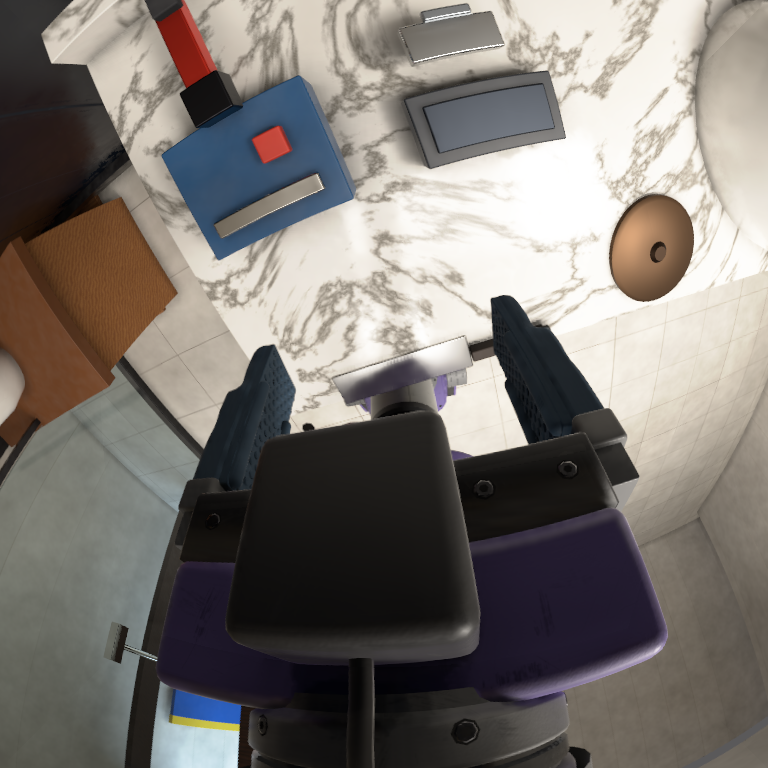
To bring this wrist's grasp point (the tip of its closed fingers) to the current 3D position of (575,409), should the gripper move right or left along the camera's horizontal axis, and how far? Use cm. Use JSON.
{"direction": "right", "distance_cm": 5.0}

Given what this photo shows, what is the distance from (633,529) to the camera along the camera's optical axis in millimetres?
2737

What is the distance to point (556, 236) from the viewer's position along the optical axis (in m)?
0.35

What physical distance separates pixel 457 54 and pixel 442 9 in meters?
0.04

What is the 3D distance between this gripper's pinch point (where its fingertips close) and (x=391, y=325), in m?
0.27

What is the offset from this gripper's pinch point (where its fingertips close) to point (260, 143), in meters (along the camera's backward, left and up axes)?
(-0.071, 0.098, 0.172)

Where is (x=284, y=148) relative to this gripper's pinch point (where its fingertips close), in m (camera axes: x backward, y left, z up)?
(-0.076, 0.079, 0.167)

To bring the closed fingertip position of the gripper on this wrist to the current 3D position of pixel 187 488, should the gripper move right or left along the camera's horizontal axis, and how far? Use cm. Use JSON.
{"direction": "left", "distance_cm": 6.0}

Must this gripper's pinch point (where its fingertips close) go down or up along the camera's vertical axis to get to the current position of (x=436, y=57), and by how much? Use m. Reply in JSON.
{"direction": "up", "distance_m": 0.237}

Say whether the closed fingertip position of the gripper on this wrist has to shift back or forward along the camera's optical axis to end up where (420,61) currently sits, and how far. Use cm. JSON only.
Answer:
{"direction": "forward", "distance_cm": 4.3}

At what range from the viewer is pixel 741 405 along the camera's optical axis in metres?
1.72

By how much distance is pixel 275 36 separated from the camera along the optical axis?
8.37 inches

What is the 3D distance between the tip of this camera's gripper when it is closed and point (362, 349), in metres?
0.29

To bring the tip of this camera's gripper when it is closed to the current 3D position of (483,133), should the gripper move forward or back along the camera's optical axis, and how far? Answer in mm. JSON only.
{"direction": "forward", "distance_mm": 95}

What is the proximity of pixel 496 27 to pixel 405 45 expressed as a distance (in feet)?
0.25

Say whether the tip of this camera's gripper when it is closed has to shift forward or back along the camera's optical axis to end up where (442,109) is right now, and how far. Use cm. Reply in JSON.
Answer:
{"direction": "forward", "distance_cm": 8.3}

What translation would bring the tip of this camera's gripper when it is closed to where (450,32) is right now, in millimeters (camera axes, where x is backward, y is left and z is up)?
(-24, -51, 256)

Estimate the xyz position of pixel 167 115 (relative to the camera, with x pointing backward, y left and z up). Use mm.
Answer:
(-248, 220, 273)

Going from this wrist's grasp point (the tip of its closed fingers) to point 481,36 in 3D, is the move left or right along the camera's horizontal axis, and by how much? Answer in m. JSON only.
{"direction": "right", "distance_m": 0.076}

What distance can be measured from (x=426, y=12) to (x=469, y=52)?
0.05 meters
